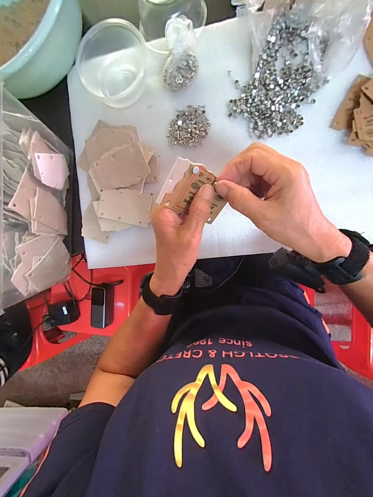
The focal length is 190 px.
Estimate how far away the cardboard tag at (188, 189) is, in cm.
22.0
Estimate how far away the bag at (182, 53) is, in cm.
29.4
